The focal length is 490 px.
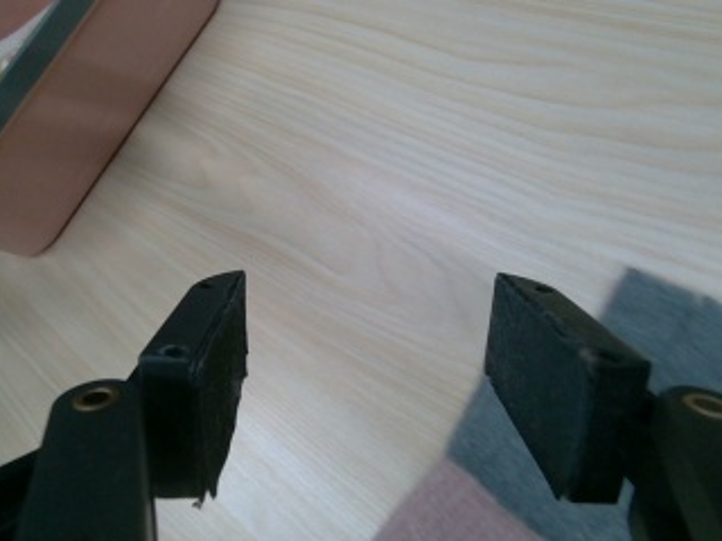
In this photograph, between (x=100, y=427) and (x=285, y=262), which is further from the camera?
(x=285, y=262)

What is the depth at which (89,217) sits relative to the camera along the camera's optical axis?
0.322m

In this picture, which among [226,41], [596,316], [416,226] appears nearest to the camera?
[596,316]

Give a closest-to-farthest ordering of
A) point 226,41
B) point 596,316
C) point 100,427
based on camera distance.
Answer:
1. point 100,427
2. point 596,316
3. point 226,41

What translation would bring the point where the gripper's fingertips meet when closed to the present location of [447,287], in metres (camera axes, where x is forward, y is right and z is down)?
(0.116, 0.040, 0.001)

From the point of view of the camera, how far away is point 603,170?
226 millimetres

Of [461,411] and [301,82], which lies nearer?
[461,411]

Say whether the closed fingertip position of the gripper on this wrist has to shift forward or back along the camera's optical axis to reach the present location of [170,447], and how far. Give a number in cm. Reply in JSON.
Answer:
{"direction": "back", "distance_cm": 4.5}

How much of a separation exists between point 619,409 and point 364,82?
0.832 feet

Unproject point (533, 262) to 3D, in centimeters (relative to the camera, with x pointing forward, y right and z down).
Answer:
(22.1, 7.5, -0.3)

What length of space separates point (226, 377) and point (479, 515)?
0.449ft

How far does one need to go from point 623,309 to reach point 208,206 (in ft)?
0.728

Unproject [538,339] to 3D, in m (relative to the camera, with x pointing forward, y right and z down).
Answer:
(0.084, 0.029, 0.011)

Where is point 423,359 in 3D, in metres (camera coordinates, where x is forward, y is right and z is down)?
(0.221, 0.027, 0.040)

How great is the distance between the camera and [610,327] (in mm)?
196

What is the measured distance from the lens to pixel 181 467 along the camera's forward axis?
0.224 feet

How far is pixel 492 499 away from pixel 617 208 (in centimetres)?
13.1

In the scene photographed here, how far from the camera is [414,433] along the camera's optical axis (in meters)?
0.212

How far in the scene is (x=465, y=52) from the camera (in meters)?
0.271

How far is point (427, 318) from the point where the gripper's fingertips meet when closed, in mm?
119

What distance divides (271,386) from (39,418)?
6.19 inches

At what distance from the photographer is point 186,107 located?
1.078 ft

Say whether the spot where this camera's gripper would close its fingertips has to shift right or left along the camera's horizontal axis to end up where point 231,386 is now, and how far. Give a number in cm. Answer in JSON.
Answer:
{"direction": "left", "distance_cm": 2.1}

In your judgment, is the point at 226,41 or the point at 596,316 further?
the point at 226,41

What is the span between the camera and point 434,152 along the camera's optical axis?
256 mm

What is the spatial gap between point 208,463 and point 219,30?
35.0cm

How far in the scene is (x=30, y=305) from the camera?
31.3 cm
